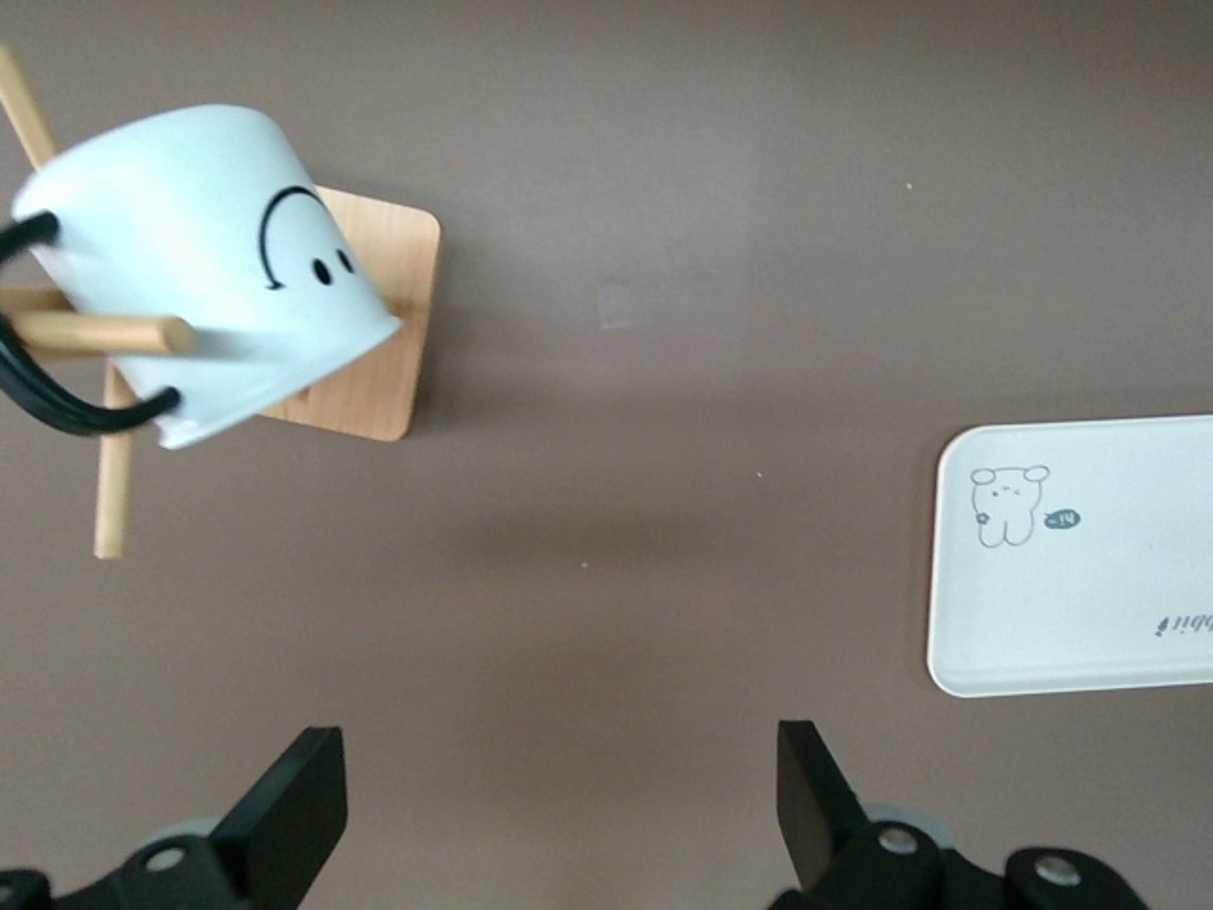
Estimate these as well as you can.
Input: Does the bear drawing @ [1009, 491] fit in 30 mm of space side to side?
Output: Nope
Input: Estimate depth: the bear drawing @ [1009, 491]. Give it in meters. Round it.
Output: 0.54 m
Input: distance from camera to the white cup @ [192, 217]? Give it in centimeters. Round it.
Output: 20 cm
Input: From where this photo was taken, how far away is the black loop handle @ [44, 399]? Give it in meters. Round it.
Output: 0.20 m
